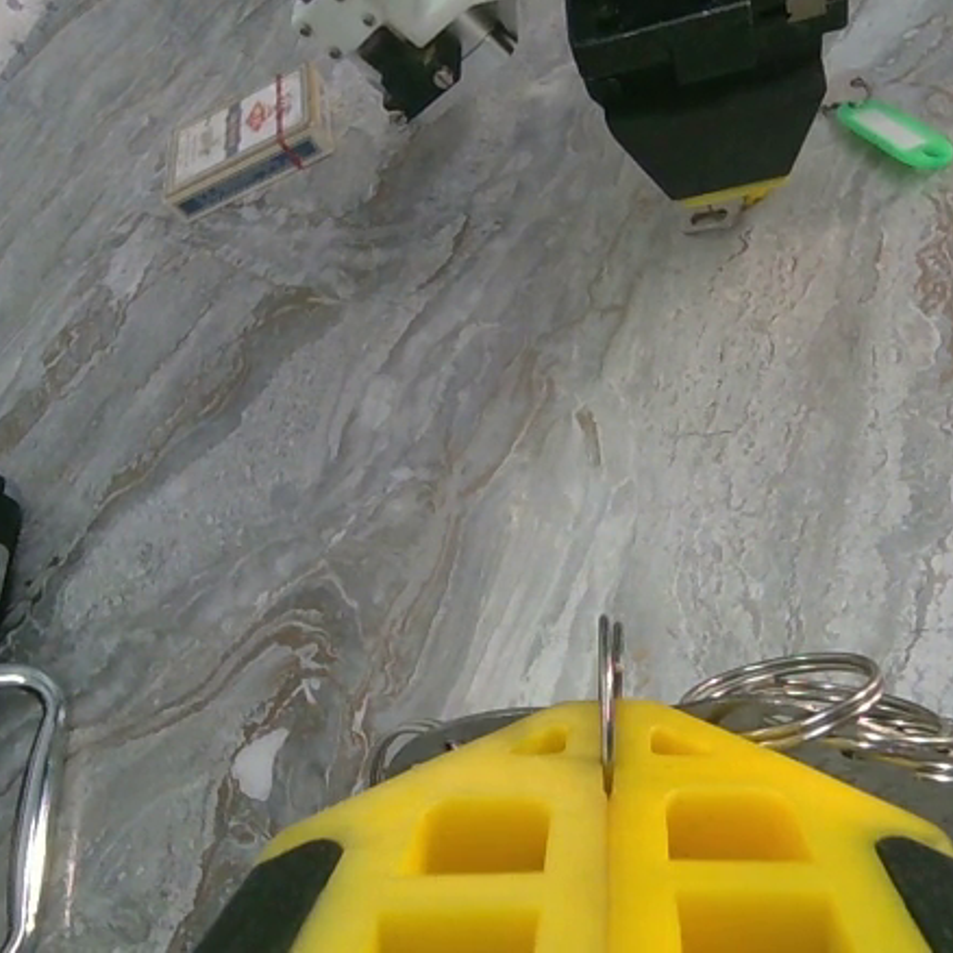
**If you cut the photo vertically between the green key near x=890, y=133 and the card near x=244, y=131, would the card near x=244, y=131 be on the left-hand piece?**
yes

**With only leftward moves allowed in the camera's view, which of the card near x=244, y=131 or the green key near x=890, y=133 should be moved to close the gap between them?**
the green key

